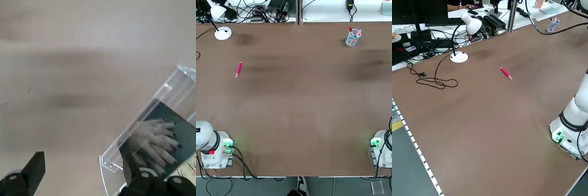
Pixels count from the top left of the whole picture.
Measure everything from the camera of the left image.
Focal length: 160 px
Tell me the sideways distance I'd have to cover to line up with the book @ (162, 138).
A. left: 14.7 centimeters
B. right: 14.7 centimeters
B
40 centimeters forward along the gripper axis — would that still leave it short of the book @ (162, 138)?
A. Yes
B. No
B
